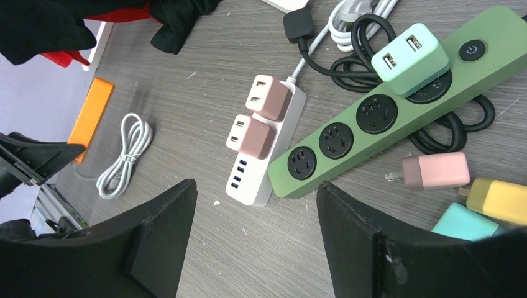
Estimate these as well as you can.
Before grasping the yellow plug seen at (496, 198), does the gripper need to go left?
nope
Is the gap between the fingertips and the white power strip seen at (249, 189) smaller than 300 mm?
yep
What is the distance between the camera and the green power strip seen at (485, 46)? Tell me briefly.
It's about 192 mm away.
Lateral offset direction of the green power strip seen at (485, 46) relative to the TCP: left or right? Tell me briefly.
Right, as far as I can tell.
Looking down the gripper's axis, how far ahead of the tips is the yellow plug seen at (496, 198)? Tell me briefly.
That'd be 12 mm.
